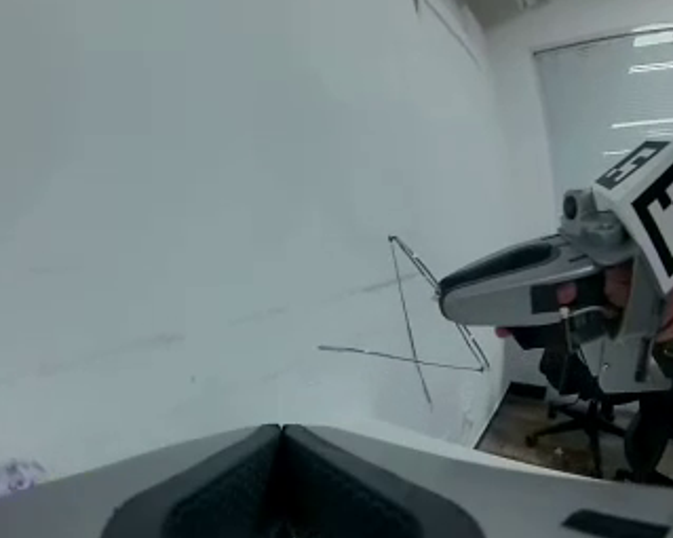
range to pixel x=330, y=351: 60.8 centimetres
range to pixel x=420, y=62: 95.8 centimetres
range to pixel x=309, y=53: 55.9 centimetres
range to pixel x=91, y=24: 26.0 centimetres
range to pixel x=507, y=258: 24.5 centimetres
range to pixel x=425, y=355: 94.4 centimetres
